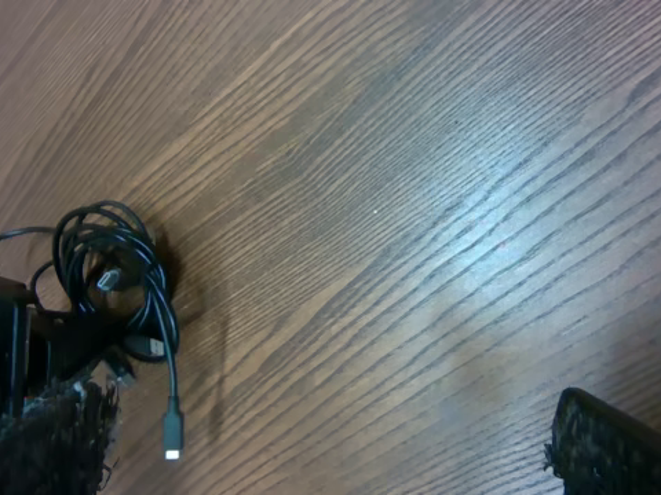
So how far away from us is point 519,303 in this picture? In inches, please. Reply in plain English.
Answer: Measured from the camera, point 519,303 is 8.9in away.
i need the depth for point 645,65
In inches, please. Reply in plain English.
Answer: Looking through the camera, point 645,65 is about 8.1in away.
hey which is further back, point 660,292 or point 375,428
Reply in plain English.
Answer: Comparing how far point 660,292 and point 375,428 are from the camera, the farther is point 375,428.
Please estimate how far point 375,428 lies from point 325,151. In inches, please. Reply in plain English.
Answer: Measured point to point, point 375,428 and point 325,151 are 6.6in apart.
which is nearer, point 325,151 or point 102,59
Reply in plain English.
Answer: Out of point 325,151 and point 102,59, closest to the camera is point 325,151.
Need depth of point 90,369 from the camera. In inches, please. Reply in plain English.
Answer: Point 90,369 has a depth from the camera of 11.5in.
